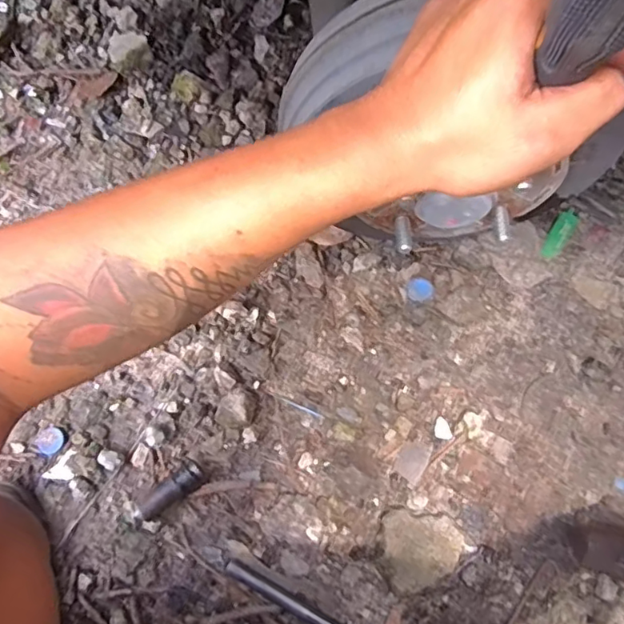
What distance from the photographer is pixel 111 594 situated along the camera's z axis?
609 millimetres

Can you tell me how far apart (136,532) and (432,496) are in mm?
332

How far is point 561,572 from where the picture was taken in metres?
0.610

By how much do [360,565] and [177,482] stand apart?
0.724 ft

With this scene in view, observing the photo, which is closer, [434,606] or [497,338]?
[434,606]

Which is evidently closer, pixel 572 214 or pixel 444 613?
pixel 444 613

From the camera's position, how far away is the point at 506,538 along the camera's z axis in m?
0.616

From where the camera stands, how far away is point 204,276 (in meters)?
0.257

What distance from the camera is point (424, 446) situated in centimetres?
64.0

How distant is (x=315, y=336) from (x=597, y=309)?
0.345 metres

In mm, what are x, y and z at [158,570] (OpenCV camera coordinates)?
(-169, 285, 621)

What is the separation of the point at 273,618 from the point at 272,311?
13.48 inches

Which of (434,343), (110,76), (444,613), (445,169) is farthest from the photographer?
(110,76)

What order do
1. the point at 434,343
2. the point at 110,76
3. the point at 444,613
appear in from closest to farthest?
the point at 444,613, the point at 434,343, the point at 110,76

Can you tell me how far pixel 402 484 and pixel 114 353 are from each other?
453mm

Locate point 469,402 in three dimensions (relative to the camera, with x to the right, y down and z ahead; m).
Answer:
(0.183, 0.105, 0.655)

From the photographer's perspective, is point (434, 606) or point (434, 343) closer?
point (434, 606)

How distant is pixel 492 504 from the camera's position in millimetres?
624

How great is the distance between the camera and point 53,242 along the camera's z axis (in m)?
0.240

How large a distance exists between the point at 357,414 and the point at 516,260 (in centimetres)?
27.6

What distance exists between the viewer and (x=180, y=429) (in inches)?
26.12

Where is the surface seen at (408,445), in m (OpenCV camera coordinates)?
(0.110, 0.152, 0.643)

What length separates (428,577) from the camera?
59.5cm
